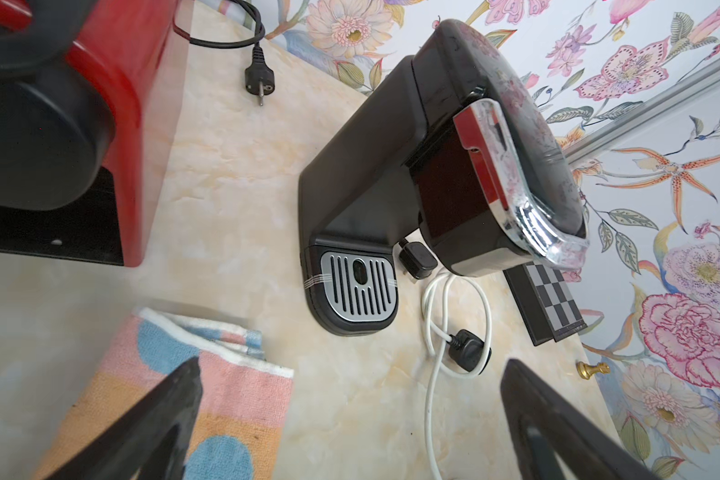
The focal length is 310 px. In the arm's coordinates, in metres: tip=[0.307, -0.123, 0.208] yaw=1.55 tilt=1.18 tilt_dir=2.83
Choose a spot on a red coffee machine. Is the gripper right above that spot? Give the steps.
Red coffee machine: at (54, 24)
Spot straight below the gripper: (213, 412)
Gap right in the picture ~ -0.109 m
Gap up in the picture ~ 0.078 m
Picture right, in the arm's axes = (cos(yaw), sin(yaw)) = (cos(1.55), sin(1.55)) = (0.021, 1.000)
Picture up, in the arm's axes = (-sin(yaw), cos(yaw)) = (-1.000, 0.021)
Move = gap right * picture right + gap up * picture up = -0.109 * (0.021, 1.000) + 0.078 * (-1.000, 0.021) = (-0.080, -0.107) m
Goal = tip + move = (0.307, -0.123) + (-0.080, -0.107) = (0.227, -0.230) m
Distance to move = sqrt((-0.080)**2 + (-0.107)**2) = 0.134 m
Lined up (within 0.02 m)? 0.134 >= 0.02, so no
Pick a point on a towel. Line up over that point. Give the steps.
Towel: at (246, 386)
Spot straight below the gripper: (213, 412)
Gap right in the picture ~ 0.019 m
Gap up in the picture ~ 0.015 m
Picture right, in the arm's axes = (cos(yaw), sin(yaw)) = (cos(1.55), sin(1.55)) = (0.021, 1.000)
Picture up, in the arm's axes = (-sin(yaw), cos(yaw)) = (-1.000, 0.021)
Move = gap right * picture right + gap up * picture up = 0.019 * (0.021, 1.000) + 0.015 * (-1.000, 0.021) = (-0.015, 0.019) m
Goal = tip + move = (0.307, -0.123) + (-0.015, 0.019) = (0.292, -0.104) m
Distance to move = sqrt((-0.015)**2 + 0.019**2) = 0.024 m
Already lined up (within 0.02 m)? 0.024 >= 0.02, so no
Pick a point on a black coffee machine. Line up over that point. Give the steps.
Black coffee machine: at (444, 159)
Spot straight below the gripper: (213, 412)
Gap right in the picture ~ 0.083 m
Gap up in the picture ~ 0.139 m
Picture right, in the arm's axes = (cos(yaw), sin(yaw)) = (cos(1.55), sin(1.55)) = (0.021, 1.000)
Picture up, in the arm's axes = (-sin(yaw), cos(yaw)) = (-1.000, 0.021)
Move = gap right * picture right + gap up * picture up = 0.083 * (0.021, 1.000) + 0.139 * (-1.000, 0.021) = (-0.137, 0.086) m
Goal = tip + move = (0.307, -0.123) + (-0.137, 0.086) = (0.170, -0.037) m
Distance to move = sqrt((-0.137)**2 + 0.086**2) = 0.162 m
Already lined up (within 0.02 m)? 0.162 >= 0.02, so no
